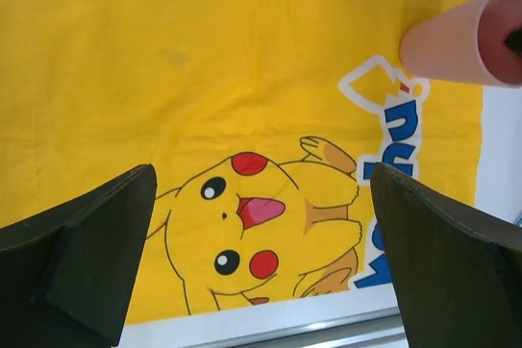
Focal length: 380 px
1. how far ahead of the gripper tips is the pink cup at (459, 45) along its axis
~18.4 cm.
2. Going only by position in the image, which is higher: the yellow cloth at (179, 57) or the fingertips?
The yellow cloth at (179, 57).
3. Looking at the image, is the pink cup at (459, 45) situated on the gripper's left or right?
Right.
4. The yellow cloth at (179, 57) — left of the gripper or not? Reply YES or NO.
YES.
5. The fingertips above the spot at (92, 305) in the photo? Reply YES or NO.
YES.
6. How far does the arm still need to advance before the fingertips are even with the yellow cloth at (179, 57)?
~20.8 cm.
